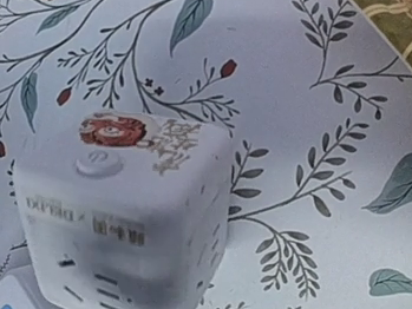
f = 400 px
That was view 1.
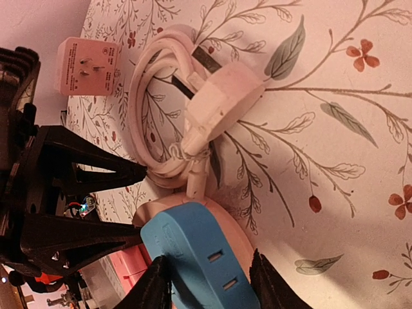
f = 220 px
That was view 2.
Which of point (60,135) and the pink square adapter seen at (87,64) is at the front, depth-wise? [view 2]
point (60,135)
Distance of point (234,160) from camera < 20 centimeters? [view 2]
yep
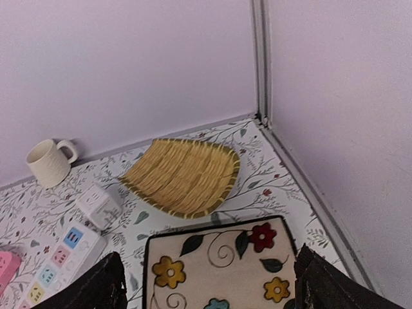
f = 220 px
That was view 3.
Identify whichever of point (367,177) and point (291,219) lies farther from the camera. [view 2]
point (291,219)
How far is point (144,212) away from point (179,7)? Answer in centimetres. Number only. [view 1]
11.9
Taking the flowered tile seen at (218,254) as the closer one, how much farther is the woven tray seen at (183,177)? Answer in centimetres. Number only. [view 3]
12.4
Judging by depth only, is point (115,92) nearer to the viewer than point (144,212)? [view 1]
nope
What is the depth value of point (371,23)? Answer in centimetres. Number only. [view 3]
16.2
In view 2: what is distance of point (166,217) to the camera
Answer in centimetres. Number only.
8.5
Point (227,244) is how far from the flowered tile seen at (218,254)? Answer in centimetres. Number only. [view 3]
2.0
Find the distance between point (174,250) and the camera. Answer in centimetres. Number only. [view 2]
8.4
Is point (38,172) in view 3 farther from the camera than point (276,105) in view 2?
yep
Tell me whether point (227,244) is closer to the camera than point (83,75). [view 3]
yep
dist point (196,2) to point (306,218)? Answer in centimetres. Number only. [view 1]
10.7
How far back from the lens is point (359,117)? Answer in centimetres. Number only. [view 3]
23.8
